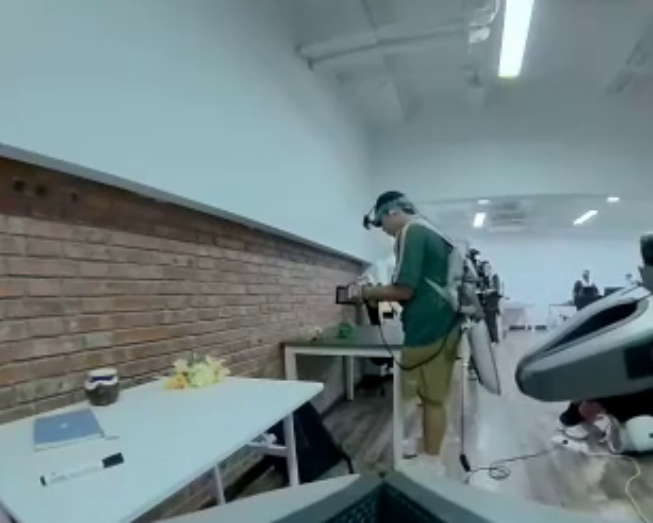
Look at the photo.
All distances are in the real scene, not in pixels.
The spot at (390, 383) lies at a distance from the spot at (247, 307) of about 2.13 m.
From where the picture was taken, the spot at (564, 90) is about 2.91 m away.
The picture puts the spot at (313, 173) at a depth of 2.41 m.
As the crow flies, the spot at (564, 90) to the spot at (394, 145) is 2.10 m.
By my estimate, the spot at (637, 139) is 2.59 m from the camera.
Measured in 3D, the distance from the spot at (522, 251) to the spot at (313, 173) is 3.14 m.
